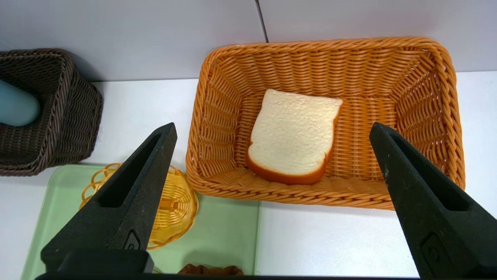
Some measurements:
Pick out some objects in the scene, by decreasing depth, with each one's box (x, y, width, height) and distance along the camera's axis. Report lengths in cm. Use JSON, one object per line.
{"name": "brown wicker basket", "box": [0, 49, 102, 127], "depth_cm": 37.6}
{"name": "yellow woven basket", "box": [80, 163, 118, 87], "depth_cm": 36.9}
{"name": "green tray", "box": [21, 165, 238, 115], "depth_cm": 36.2}
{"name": "brown wicker basket", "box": [186, 37, 279, 172], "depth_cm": 32.2}
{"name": "bread slice", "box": [247, 89, 96, 95], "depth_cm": 31.5}

